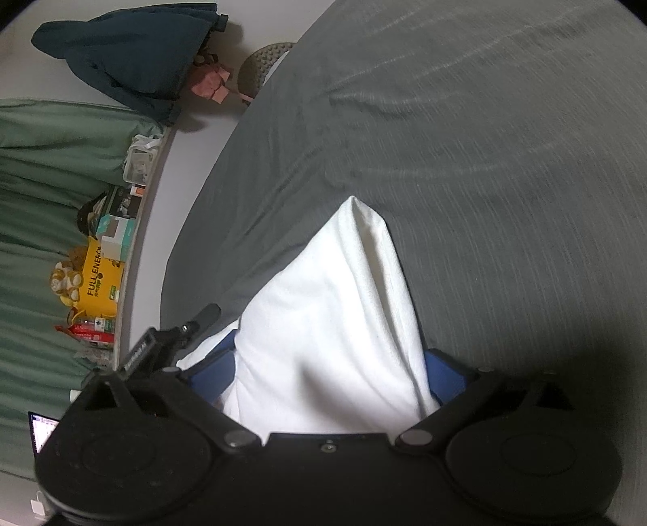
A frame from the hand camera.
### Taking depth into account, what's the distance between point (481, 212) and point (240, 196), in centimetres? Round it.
Somewhere around 29 cm.

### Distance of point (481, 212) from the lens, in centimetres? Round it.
Point (481, 212) sits about 10 cm away.

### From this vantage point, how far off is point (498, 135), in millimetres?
It's 95 mm away.

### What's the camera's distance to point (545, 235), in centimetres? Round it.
8 cm, roughly.

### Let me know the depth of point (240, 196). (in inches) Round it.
Maybe 13 in.

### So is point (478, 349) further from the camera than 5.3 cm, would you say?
Yes.

